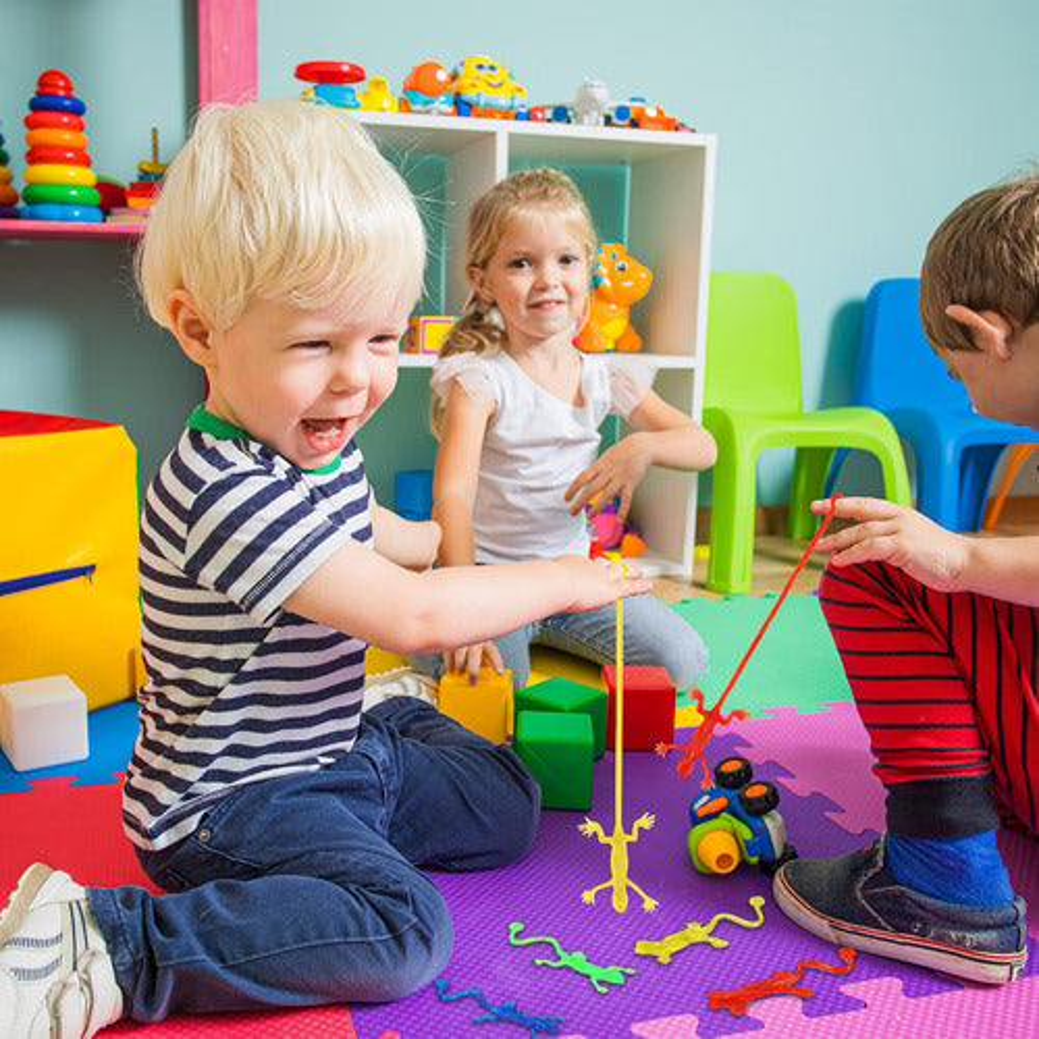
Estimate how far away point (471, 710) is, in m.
1.193
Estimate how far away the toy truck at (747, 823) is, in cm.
94.5
